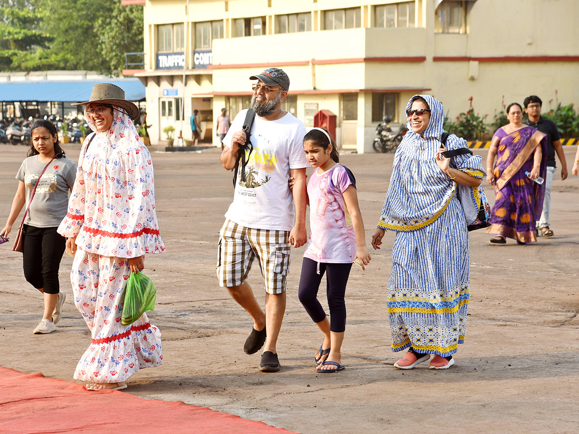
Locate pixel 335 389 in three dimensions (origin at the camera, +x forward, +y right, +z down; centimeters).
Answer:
(529, 27, 102)

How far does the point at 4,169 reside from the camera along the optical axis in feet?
85.9

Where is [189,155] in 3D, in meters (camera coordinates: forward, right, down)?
(34.25, -3.84, -2.34)

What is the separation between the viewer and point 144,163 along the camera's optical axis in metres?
5.34

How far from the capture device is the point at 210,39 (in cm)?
4425

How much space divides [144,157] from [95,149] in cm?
32

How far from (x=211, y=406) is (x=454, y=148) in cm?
228

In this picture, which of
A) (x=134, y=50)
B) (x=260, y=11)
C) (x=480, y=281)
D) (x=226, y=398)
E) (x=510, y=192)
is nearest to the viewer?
(x=226, y=398)

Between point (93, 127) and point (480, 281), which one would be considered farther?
point (480, 281)

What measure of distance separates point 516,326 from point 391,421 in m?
2.70

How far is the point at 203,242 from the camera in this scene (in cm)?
1180

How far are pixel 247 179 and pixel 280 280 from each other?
0.69 m

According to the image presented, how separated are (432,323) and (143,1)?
1701 inches

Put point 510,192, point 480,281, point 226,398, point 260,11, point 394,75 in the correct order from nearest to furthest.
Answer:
point 226,398, point 480,281, point 510,192, point 394,75, point 260,11

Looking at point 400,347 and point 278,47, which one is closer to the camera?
point 400,347

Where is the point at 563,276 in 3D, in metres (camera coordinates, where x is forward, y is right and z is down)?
(9.40, 2.88, 0.62)

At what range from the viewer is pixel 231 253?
227 inches

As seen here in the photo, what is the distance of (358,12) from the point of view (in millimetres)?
37688

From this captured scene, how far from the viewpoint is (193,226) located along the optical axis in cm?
1354

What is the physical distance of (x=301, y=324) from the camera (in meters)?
7.11

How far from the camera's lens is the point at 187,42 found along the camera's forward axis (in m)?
44.8

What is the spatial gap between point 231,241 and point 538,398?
2.11 m
